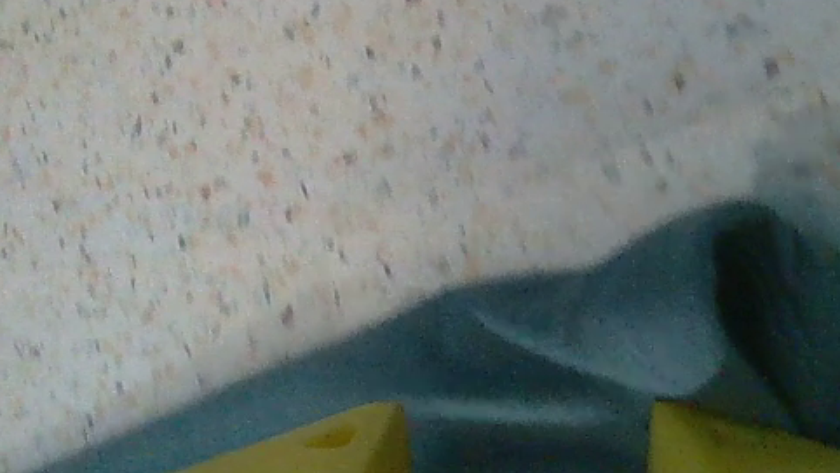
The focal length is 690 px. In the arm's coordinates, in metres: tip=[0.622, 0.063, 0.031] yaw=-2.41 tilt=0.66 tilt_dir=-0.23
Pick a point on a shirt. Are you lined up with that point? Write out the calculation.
Shirt: pixel (656, 316)
Spot straight below the gripper: (554, 419)
Gap right in the image ≈ 0.017 m
Gap up in the image ≈ 0.017 m
Image right, in the arm's axes = (cos(yaw), sin(yaw)) = (cos(-2.41), sin(-2.41)) = (-0.744, -0.668)
Image up, in the arm's axes = (-sin(yaw), cos(yaw)) = (0.668, -0.744)
Move = gap right × image right + gap up × image up = 0.017 × (-0.744, -0.668) + 0.017 × (0.668, -0.744) = (-0.001, -0.024) m
New position = tip + move = (0.622, 0.063) + (-0.001, -0.024) = (0.621, 0.039) m
Length of the move = √((-0.001)² + (-0.024)²) = 0.024 m
Lined up (within 0.02 m)? 0.024 ≥ 0.02, so no
